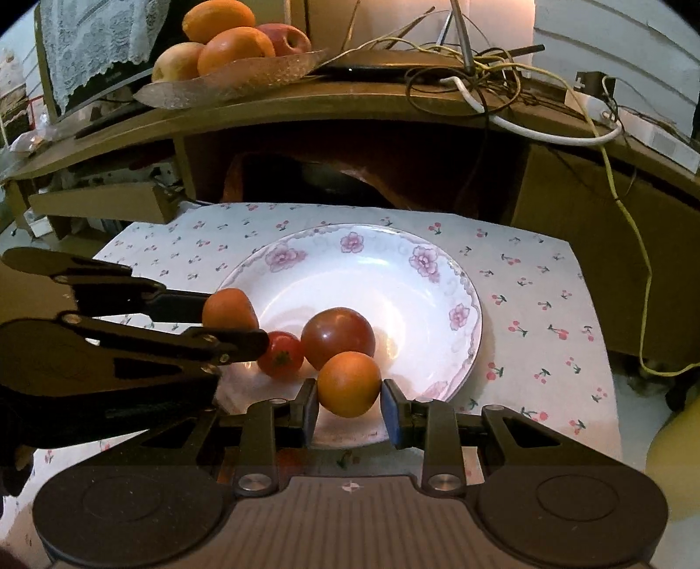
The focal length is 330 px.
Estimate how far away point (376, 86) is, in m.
0.275
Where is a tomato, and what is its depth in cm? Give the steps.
Position in the image: (283, 358)
Edge pixels: (273, 378), (291, 334)
Size in pixels = sqrt((291 - 273)^2 + (378 - 334)^2) = 48 px
True size ≈ 2.8 cm
Depth = focal length * true size / size in pixels = 330 * 2.8 / 48 = 19.2 cm
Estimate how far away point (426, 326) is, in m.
0.213
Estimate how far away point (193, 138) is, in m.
0.333
